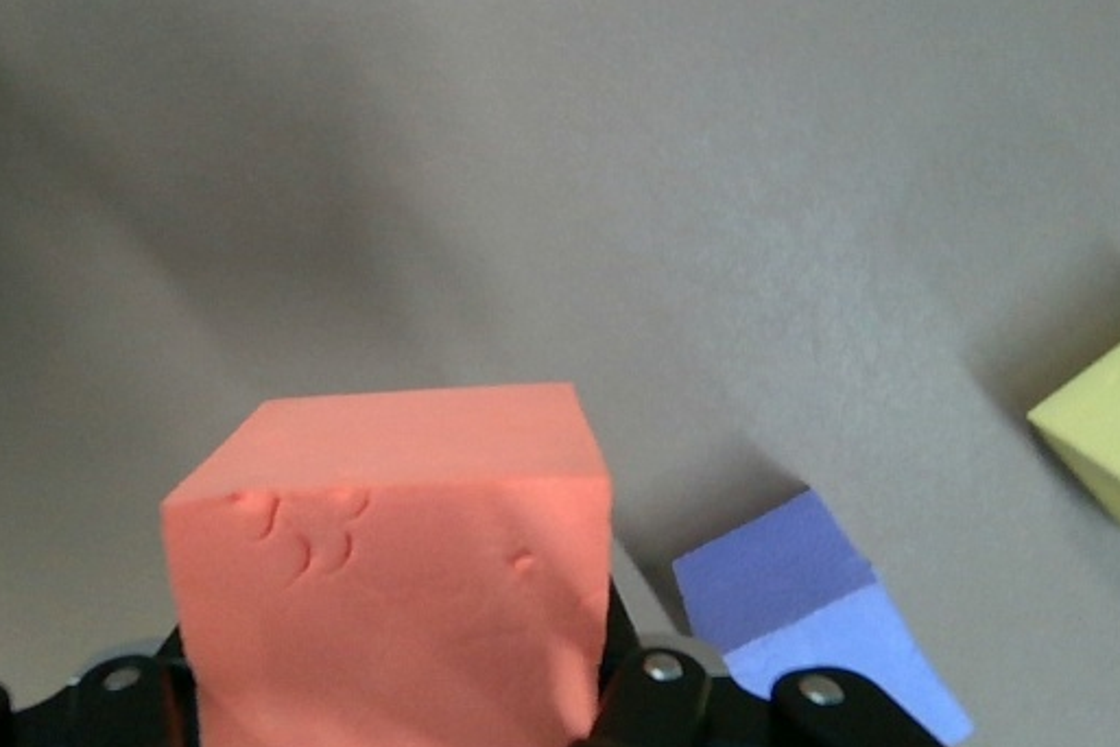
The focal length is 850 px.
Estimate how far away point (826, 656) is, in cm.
25.1
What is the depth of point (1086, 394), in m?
0.281
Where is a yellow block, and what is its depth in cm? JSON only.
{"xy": [1105, 422], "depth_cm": 26.5}
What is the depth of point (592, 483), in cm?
11.0
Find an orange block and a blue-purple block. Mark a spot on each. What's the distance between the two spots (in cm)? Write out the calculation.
Orange block: pixel (387, 560), depth ≈ 11.1 cm
Blue-purple block: pixel (780, 593), depth ≈ 26.5 cm
Difference across the image ≈ 12.5 cm
Depth difference = 26.5 - 11.1 = 15.4 cm
Total distance = √(difference across the image² + depth difference²) = √(12.5² + 15.4²) = 19.8 cm
